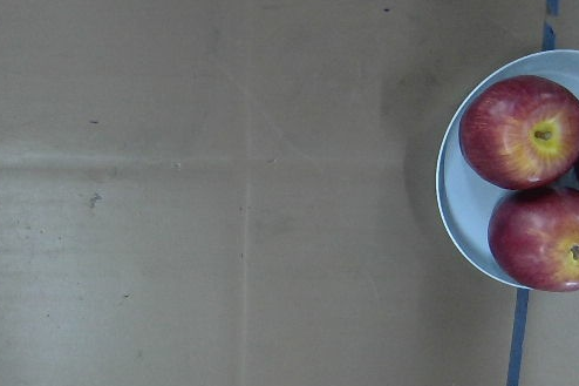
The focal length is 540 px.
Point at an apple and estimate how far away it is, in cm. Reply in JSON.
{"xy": [523, 130], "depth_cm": 35.8}
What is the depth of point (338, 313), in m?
0.451
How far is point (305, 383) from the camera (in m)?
0.461
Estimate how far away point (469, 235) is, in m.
0.431
